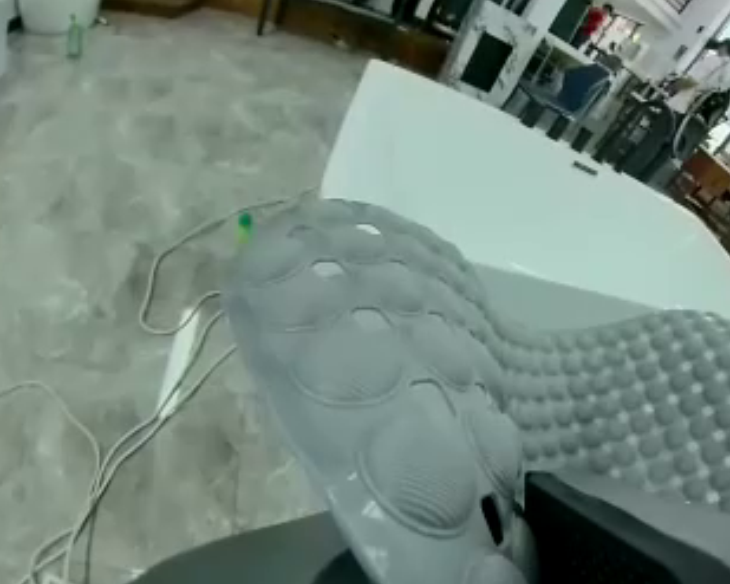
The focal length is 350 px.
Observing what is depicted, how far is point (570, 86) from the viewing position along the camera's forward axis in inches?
78.87

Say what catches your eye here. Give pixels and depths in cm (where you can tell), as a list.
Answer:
- mat (702,407)
- tub (513,204): 59.7 cm

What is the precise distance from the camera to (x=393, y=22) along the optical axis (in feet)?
8.14

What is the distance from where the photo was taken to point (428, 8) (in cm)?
260.0

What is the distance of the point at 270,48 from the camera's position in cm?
230.2

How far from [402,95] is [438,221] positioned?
460 millimetres

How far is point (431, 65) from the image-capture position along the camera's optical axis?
2.77 metres

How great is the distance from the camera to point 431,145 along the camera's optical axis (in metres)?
0.66

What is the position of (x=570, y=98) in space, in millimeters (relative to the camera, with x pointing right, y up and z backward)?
(1312, 1397, -1997)

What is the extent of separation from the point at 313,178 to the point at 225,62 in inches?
47.33

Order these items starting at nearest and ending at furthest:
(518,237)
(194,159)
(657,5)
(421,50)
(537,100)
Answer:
(518,237)
(194,159)
(537,100)
(421,50)
(657,5)

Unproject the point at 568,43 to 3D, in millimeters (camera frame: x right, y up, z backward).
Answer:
(1666, 2383, -2531)

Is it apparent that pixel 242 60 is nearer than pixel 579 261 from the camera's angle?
No

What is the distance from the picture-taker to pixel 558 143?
956mm

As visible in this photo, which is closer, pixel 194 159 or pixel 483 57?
pixel 194 159

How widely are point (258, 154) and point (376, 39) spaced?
6.464 ft

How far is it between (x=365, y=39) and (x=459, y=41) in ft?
2.53

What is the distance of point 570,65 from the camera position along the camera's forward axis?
7.823ft
